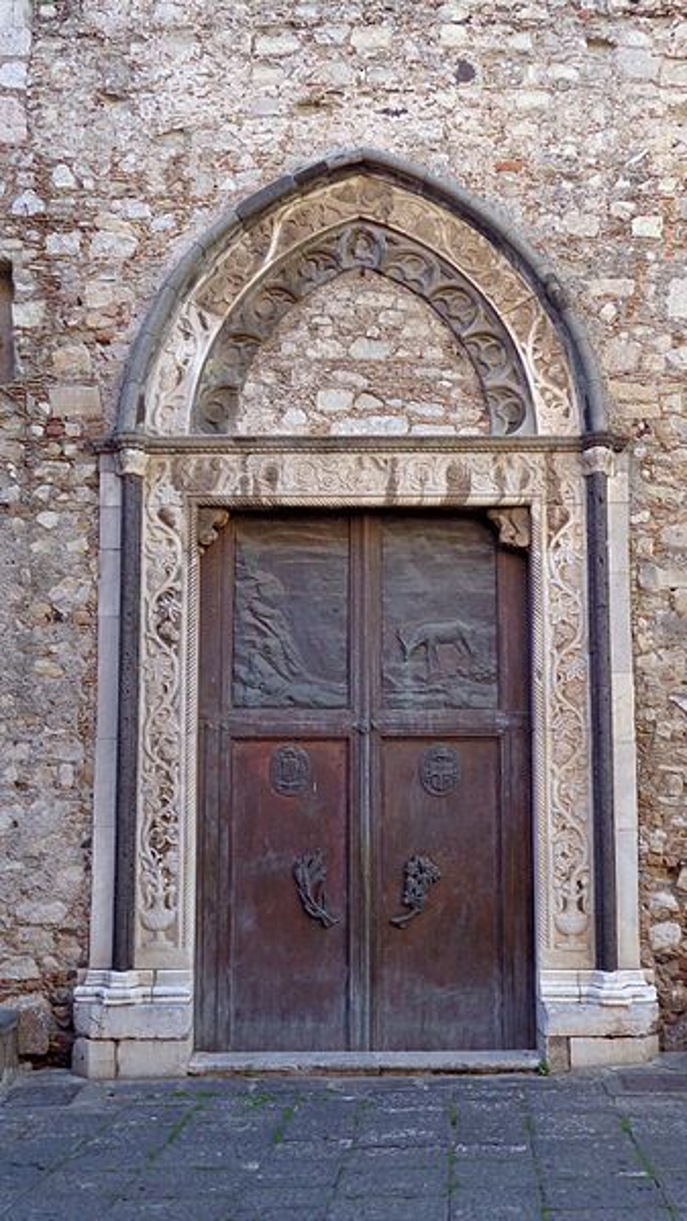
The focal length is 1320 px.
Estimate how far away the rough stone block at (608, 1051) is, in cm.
543.8
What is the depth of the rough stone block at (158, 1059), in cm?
546.1
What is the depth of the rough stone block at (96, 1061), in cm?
544.9
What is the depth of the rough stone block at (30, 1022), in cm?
562.9
